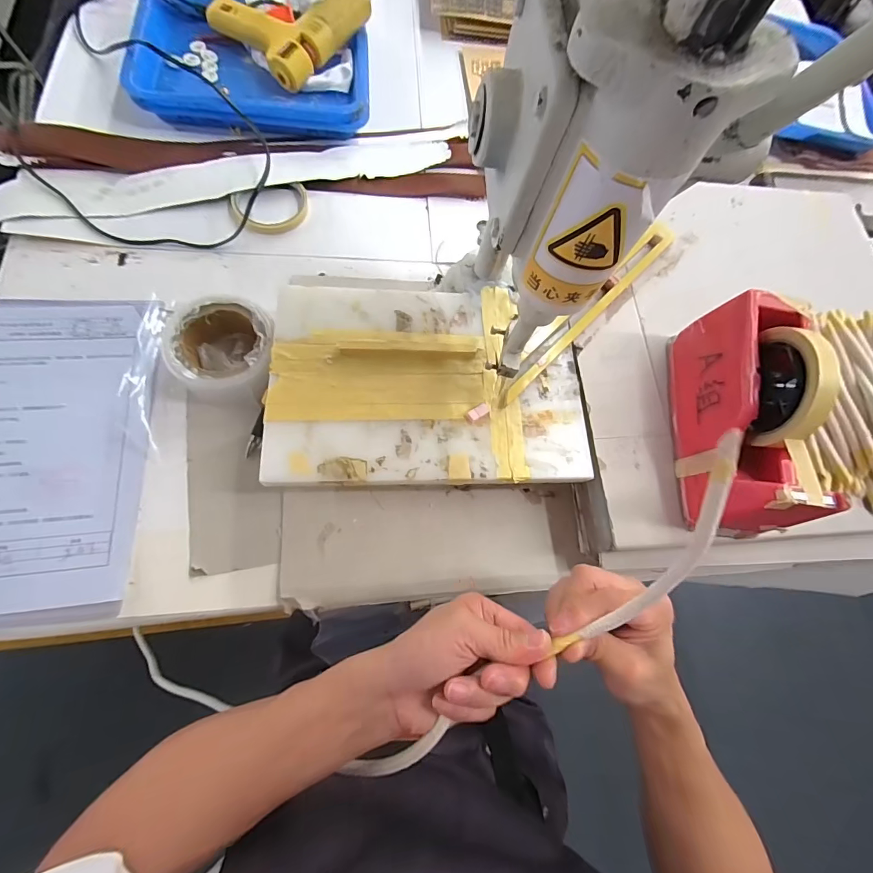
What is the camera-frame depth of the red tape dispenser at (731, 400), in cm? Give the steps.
Edges: (734, 297), (782, 530)
Physical size across the line of sight ≈ 20.9 cm
Apparent size = √((782 − 734)² + (530 − 297)²) = 238 px
Focal length ≈ 410 px
Depth = focal length × physical size ÷ apparent size = 410 × 20.9 ÷ 238 = 36.0 cm
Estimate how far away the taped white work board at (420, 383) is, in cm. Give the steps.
Edges: (266, 391), (581, 391)
Physical size across the line of sight ≈ 30.0 cm
Apparent size = 581 − 266 = 315 px
Depth = focal length × physical size ÷ apparent size = 410 × 30.0 ÷ 315 = 39.0 cm
